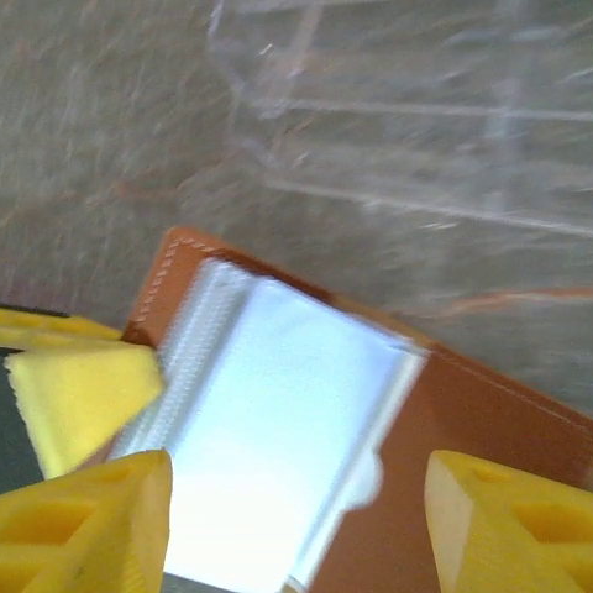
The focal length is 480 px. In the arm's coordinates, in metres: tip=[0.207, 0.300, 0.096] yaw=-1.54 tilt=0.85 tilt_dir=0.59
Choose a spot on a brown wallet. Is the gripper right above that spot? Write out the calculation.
Brown wallet: at (462, 407)
Spot straight below the gripper: (412, 450)
Error right in the image: about 0.016 m
Error up in the image: about 0.014 m
Image right, in the arm's axes = (cos(yaw), sin(yaw)) = (cos(-1.54), sin(-1.54)) = (0.031, -1.000)
Image up, in the arm's axes = (-sin(yaw), cos(yaw)) = (1.000, 0.031)
Move = error right * image right + error up * image up = 0.016 * (0.031, -1.000) + 0.014 * (1.000, 0.031) = (0.014, -0.016) m
Target = tip + move = (0.207, 0.300) + (0.014, -0.016) = (0.221, 0.284) m
Distance to move = sqrt(0.014^2 + (-0.016)^2) = 0.021 m
Lined up (within 0.02 m)? 0.021 >= 0.02, so no
